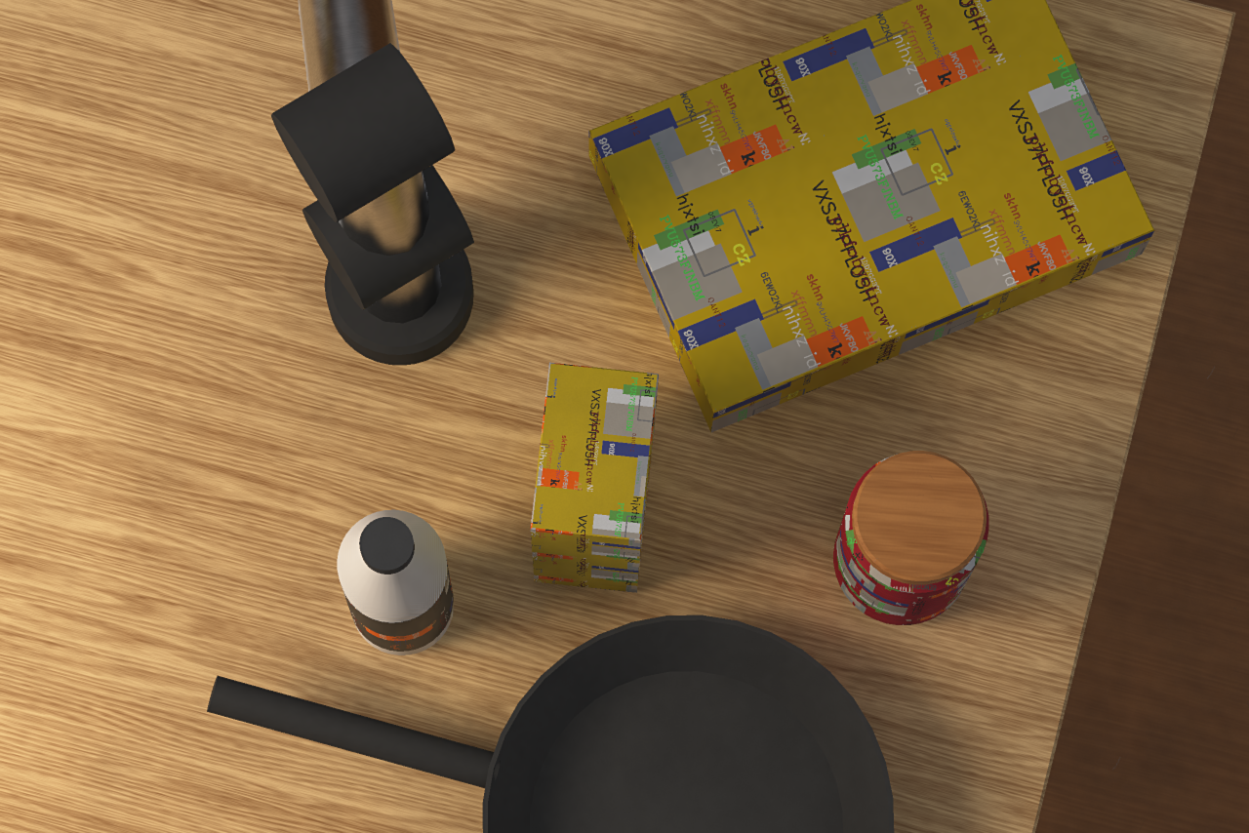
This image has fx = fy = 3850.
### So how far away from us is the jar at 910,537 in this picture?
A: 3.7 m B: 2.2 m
B

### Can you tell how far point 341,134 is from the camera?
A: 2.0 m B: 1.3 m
A

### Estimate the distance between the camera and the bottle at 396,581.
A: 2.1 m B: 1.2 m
A

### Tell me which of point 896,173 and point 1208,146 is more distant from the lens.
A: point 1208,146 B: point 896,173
A

